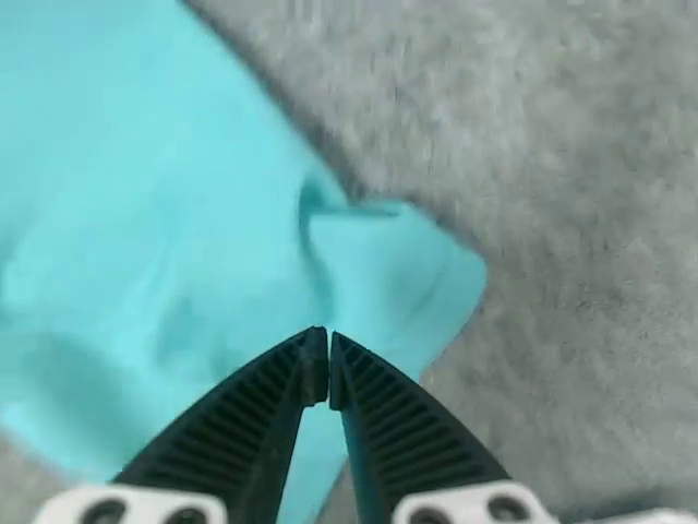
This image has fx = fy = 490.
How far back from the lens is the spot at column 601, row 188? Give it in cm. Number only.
19.4

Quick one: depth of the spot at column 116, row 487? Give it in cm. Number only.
7.2

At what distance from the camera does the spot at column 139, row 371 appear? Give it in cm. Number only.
18.2

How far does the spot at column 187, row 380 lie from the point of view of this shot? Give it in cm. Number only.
18.6

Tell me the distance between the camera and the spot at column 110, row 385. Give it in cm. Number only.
18.2

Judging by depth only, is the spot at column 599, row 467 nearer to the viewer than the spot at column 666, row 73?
No

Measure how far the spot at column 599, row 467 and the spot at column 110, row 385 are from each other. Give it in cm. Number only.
21.1

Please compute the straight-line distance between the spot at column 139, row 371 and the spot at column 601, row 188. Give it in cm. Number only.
19.0

